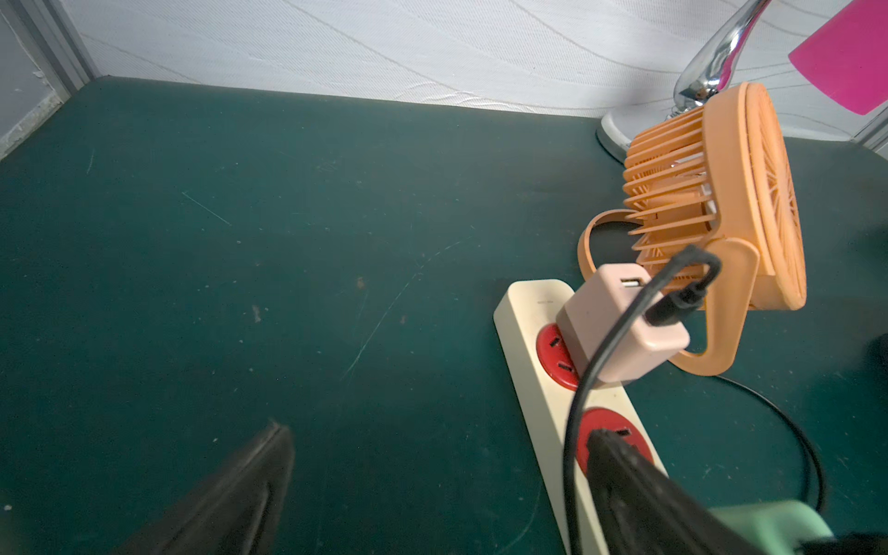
wrist camera: gripper needs up or down to point at the orange desk fan? Answer: Up, in the image.
How much do the fingers need to go left or right to get in line with the orange desk fan? Answer: My estimate is 14.1 cm to the right.
How far must the end effector travel sideways and vertically to aim directly at the pale pink plug adapter? Answer: 6.9 cm to the right and 0.4 cm up in the gripper frame.
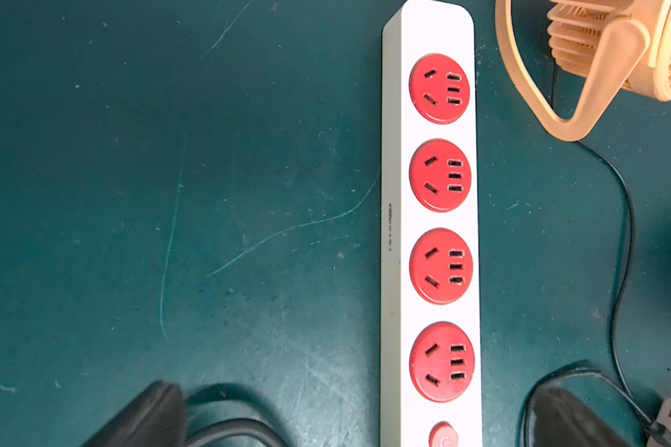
wrist camera: gripper needs up or down to point at the red switch seen at (443, 437)? Answer: Down, in the image.
How much do the fingers need to go left or right to get in line with the power strip seen at (431, 319)? Answer: My estimate is 3.5 cm to the right.
